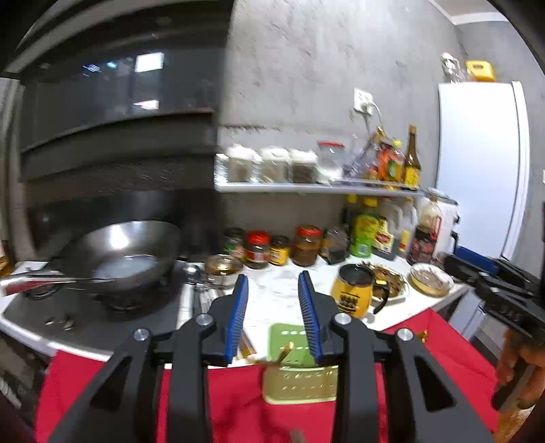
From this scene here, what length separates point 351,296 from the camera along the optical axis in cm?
40.9

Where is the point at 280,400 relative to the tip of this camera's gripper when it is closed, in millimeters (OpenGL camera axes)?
(15, -249, -132)

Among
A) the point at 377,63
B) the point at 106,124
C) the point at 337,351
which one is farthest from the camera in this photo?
the point at 377,63

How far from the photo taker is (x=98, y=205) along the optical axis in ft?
1.777

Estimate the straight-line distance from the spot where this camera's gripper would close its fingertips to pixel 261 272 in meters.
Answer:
0.561

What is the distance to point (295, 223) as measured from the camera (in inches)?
29.61

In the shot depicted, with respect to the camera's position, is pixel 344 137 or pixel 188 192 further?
pixel 344 137

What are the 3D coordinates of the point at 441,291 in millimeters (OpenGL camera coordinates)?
(562, -206, -506)

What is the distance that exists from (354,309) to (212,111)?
623 millimetres

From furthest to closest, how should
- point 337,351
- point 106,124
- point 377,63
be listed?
point 377,63 → point 106,124 → point 337,351

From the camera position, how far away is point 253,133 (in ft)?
2.007

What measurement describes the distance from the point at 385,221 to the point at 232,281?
62.5 cm

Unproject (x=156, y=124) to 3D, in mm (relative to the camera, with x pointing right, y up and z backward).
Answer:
(-344, 312, -499)

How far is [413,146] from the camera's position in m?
0.651

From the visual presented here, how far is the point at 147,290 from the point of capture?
47.2 centimetres

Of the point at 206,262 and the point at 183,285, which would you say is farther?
the point at 206,262

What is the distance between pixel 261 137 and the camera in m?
0.623

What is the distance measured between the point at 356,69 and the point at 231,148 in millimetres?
599

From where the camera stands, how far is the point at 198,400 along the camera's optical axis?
4.1 cm

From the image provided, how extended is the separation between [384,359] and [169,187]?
2.222 ft

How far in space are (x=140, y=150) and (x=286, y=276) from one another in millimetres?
608

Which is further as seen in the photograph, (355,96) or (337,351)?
(355,96)

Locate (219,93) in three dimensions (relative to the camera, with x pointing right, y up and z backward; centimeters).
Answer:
(-14.9, 38.9, -49.5)

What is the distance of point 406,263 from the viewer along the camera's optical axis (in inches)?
29.46

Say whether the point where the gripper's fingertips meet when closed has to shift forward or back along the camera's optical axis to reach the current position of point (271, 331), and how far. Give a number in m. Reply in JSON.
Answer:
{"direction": "forward", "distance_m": 0.145}

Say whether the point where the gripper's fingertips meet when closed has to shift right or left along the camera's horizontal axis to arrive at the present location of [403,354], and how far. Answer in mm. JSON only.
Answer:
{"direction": "right", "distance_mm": 47}

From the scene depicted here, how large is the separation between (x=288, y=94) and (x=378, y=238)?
649 millimetres
